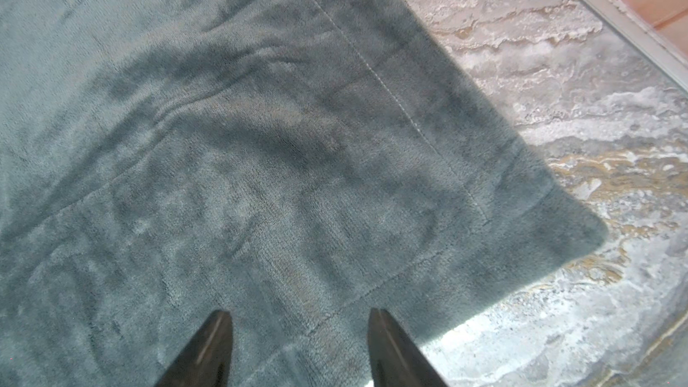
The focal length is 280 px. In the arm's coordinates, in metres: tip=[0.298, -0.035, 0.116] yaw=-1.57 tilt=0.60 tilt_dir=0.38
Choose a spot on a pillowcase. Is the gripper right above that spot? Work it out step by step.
Pillowcase: at (178, 134)
Spot straight below the gripper: (345, 257)
Error right in the picture ≈ -0.137 m
Error up in the picture ≈ 0.085 m
Picture right, in the arm's axes = (cos(yaw), sin(yaw)) = (cos(-1.57), sin(-1.57)) = (0.001, -1.000)
Picture up, in the arm's axes = (-sin(yaw), cos(yaw)) = (1.000, 0.001)
Move = error right · picture right + error up · picture up = -0.137 · (0.001, -1.000) + 0.085 · (1.000, 0.001) = (0.085, 0.137) m
Goal = tip + move = (0.298, -0.035) + (0.085, 0.137) = (0.383, 0.102) m
Length of the move = √(0.085² + 0.137²) = 0.161 m
Lined up (within 0.02 m)? 0.161 ≥ 0.02, so no
